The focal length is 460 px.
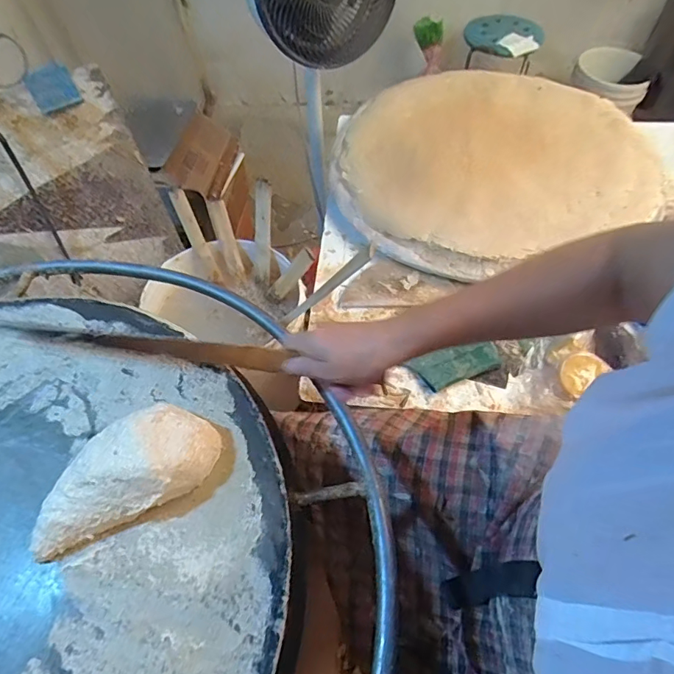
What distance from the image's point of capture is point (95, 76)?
2.568 feet

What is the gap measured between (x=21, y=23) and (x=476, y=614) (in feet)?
5.245

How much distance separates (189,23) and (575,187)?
6.623 feet

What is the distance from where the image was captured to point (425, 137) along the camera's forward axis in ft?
3.167

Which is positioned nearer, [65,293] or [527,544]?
[527,544]

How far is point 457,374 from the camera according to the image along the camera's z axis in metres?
0.716

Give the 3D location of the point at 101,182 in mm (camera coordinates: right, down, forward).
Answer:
(-435, -287, 866)

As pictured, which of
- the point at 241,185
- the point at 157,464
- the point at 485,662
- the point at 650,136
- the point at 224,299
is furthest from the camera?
the point at 241,185

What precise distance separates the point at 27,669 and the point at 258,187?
719mm

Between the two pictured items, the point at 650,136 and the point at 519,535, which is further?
the point at 650,136

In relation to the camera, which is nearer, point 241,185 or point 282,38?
point 282,38

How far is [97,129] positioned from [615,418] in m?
0.887

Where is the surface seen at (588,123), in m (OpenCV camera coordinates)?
(0.529, -0.449, 0.959)

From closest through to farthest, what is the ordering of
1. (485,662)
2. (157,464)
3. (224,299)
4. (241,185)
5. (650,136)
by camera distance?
(157,464) → (485,662) → (224,299) → (650,136) → (241,185)

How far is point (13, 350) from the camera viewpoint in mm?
547

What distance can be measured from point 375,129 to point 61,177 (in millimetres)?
624

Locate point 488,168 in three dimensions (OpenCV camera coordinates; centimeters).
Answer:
(30.4, -33.7, 91.5)

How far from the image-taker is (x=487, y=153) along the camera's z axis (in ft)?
3.041

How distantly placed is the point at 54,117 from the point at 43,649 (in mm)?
762

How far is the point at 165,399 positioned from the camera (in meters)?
0.502

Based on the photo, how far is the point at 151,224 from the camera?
0.964m

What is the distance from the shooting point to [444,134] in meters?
0.959

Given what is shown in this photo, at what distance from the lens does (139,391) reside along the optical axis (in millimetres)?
511
